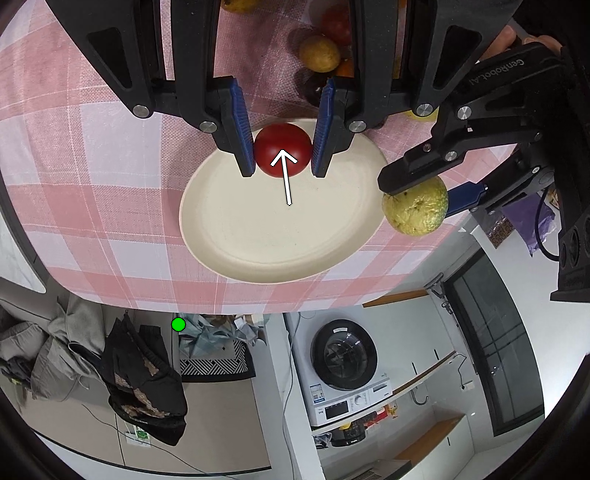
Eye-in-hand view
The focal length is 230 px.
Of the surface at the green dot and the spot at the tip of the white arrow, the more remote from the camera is the surface at the green dot.
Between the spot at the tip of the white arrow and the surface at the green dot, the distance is one thousand five hundred sixty millimetres.
